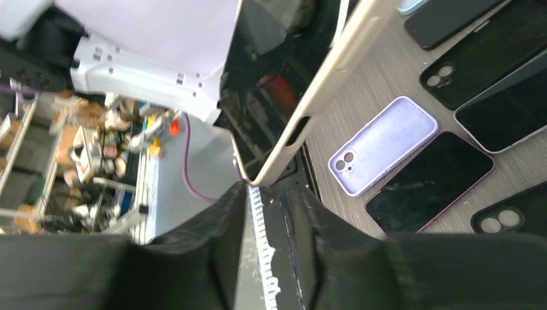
**Am I, at my fingertips, closer than 0.047m to the beige rubbery phone case at pixel (342, 64)?**
no

**Does the black phone at pixel (517, 214) lie closer than 0.2m to the tips of the claw?**
no

**Before grasping the dark phone at pixel (506, 41), does the gripper need to go left?**
no

**Please estimate how far the dark phone at pixel (506, 41) lies ahead of the gripper tips along its pointing axis. No need to be exact. Tell me briefly.**
Around 0.24m forward.

